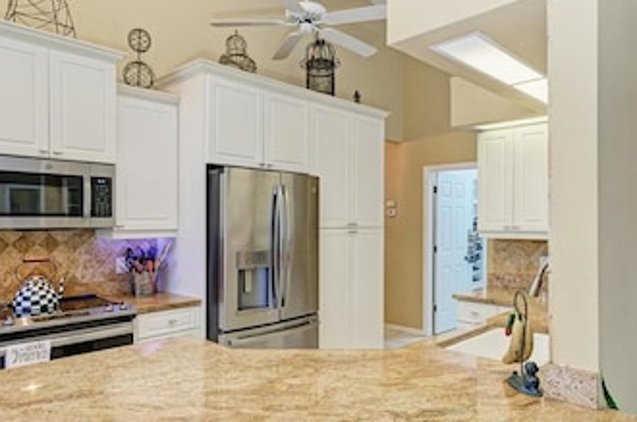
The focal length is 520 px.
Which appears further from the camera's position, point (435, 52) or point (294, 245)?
point (294, 245)

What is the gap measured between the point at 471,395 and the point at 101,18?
12.5 ft

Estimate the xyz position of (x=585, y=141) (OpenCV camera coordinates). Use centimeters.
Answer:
(75, -19, 145)

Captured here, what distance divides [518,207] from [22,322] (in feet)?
12.1

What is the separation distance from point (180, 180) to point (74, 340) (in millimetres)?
1389

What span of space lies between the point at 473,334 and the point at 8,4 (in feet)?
11.8

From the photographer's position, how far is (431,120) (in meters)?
6.61

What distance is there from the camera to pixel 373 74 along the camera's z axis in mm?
6401

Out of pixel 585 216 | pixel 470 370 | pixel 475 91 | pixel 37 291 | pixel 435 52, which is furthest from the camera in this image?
pixel 475 91

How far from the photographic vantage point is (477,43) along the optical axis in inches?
76.7

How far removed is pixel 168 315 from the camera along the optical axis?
354 centimetres

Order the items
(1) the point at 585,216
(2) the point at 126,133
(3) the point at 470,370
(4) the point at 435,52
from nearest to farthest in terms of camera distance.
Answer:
(1) the point at 585,216 < (3) the point at 470,370 < (4) the point at 435,52 < (2) the point at 126,133

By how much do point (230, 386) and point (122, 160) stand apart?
252 centimetres

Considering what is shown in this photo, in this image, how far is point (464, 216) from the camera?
713 cm

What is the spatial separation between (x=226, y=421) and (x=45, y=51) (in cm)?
280

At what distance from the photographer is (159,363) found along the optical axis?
5.94ft

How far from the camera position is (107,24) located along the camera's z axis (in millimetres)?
4014

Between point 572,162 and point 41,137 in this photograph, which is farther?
point 41,137

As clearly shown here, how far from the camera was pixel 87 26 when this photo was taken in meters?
3.90

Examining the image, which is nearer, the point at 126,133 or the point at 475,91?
the point at 126,133

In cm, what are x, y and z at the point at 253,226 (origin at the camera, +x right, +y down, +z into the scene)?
(-47, 12, 386)

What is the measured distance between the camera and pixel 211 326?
3.73 meters

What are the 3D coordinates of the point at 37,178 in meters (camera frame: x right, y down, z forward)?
(-1.68, -0.20, 3.17)
